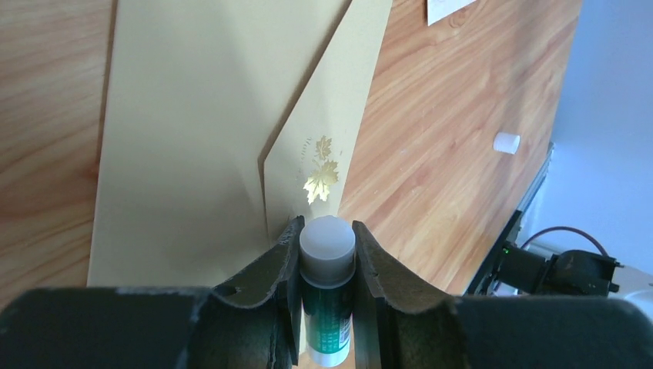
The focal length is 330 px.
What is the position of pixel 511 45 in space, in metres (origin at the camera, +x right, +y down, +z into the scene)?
(0.168, -0.133, 0.308)

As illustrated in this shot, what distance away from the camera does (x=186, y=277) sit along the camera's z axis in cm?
12.0

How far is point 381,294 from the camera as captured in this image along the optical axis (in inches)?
2.88

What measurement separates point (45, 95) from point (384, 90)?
0.141 metres

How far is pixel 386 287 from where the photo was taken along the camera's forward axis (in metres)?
0.078

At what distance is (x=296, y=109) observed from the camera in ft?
0.439

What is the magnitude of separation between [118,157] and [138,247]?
0.097ft

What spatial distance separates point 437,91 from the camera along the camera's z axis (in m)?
0.225

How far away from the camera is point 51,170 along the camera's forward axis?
0.268 feet

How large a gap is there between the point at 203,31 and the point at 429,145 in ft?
0.581

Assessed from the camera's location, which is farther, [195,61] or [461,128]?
[461,128]

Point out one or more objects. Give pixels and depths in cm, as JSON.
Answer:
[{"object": "glue stick", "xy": [328, 257], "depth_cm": 10.1}, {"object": "gold leaf", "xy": [321, 184], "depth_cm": 15.8}, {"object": "tan envelope", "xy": [192, 114], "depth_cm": 10.4}, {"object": "small white cap", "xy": [506, 142], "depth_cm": 34.9}]

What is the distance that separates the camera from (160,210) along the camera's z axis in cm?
10.5

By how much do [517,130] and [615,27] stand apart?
30.3cm

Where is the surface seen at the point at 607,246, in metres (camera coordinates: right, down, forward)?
(0.613, 0.131, 0.734)

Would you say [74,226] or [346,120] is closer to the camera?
[74,226]

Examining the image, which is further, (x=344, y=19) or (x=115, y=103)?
(x=344, y=19)

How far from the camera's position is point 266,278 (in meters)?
0.082
